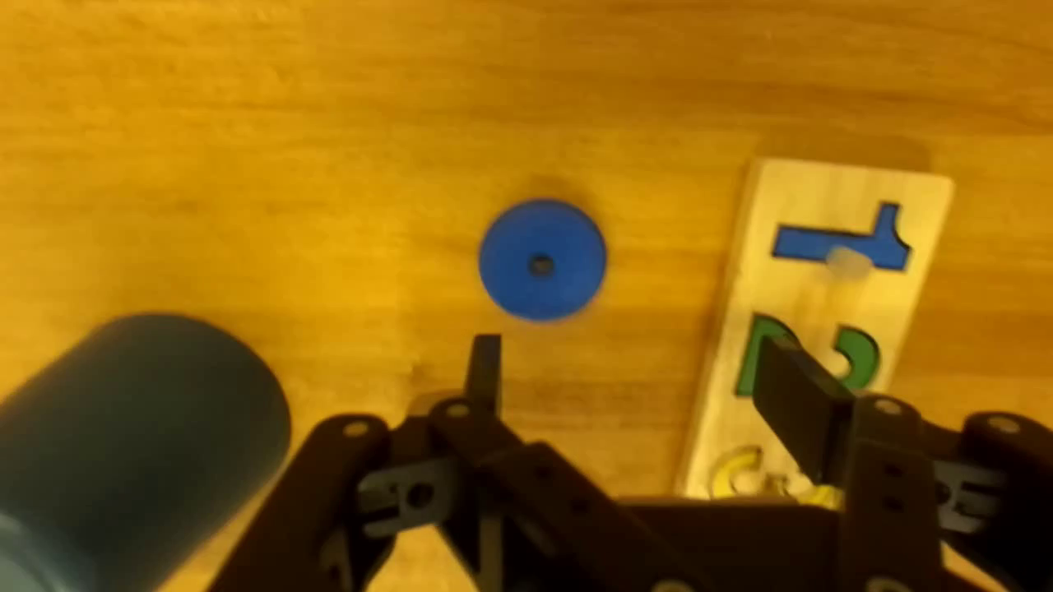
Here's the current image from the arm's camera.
Operator: For the part of the pale wooden board @ (820, 196) to be deleted by the crop, which half of the frame should be trimmed off, left or right?
Robot: right
Operator: Suppose I mirror this picture across its vertical axis. Would the pale wooden board @ (820, 196) then appear on the right or left?
Robot: left
